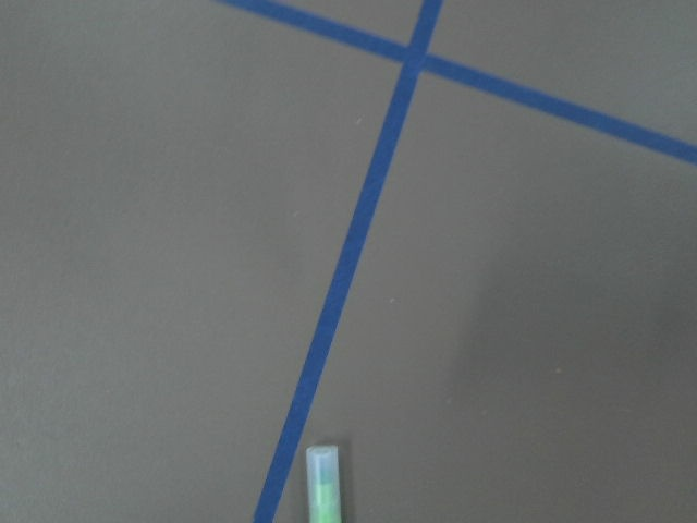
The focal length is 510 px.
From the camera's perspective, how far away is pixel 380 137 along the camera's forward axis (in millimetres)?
266

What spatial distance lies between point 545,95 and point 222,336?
0.696ft

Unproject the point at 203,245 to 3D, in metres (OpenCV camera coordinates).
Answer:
(-0.075, -0.009, 0.261)

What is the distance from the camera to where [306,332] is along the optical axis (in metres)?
0.262

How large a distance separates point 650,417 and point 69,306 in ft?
1.016

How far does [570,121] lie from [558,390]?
0.143m

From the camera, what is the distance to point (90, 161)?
10.23 inches

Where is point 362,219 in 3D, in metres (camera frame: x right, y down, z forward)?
(0.007, -0.023, 0.265)

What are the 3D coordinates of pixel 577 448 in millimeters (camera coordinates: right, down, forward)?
(121, 97, 266)

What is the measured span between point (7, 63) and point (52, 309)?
0.129 meters

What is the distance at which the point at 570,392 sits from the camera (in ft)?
0.875

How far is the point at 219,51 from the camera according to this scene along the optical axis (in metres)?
0.264

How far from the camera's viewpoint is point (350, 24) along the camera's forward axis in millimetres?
266

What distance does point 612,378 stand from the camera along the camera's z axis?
268 mm

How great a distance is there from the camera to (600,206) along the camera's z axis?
27.0 cm

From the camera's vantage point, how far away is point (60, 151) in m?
0.259

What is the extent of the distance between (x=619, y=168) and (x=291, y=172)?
0.574ft

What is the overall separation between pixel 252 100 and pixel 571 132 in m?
0.170
